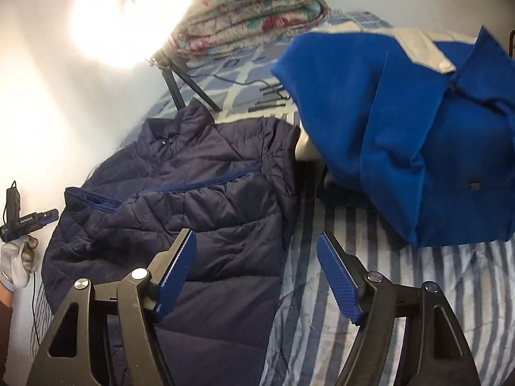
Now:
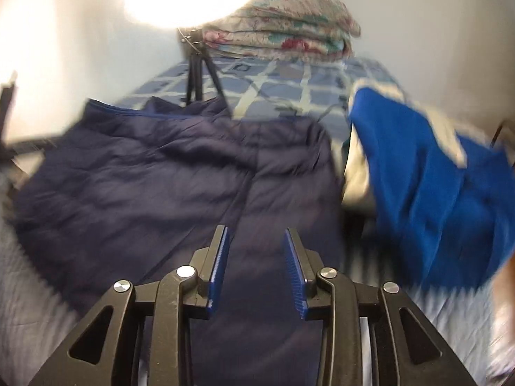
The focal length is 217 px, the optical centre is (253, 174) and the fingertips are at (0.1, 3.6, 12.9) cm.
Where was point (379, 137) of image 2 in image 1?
[305, 79]
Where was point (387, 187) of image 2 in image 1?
[321, 129]
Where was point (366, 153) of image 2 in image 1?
[295, 103]
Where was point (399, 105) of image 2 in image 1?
[347, 35]
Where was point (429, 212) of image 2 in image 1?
[393, 143]
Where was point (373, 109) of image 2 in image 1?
[302, 53]
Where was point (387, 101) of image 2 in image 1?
[329, 37]
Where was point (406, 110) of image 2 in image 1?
[355, 37]
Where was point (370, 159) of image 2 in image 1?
[297, 107]
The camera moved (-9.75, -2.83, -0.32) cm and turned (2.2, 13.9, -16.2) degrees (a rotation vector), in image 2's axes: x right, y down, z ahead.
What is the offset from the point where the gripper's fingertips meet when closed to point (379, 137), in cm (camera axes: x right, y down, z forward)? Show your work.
Same point in image 1: (305, 79)
Lens distortion: too large to triangulate
Estimated depth ≈ 18.5 cm
Right of the camera ≈ 12.4 cm
Down from the camera ≈ -3.7 cm
From the fingertips = (right, down, depth) - fingertips = (12.4, -3.7, 18.5) - (0.1, 3.6, 12.9) = (12.3, -7.3, 5.6) cm
Between the fingers? no
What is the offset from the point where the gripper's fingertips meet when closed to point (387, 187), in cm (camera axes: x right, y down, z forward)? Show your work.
Same point in image 1: (321, 129)
Lens distortion: too large to triangulate
Estimated depth ≈ 16.3 cm
Right of the camera ≈ 11.7 cm
Down from the camera ≈ 1.1 cm
From the fingertips = (right, down, depth) - fingertips = (11.7, 1.1, 16.3) - (0.1, 3.6, 12.9) = (11.6, -2.5, 3.4) cm
Between the fingers? no
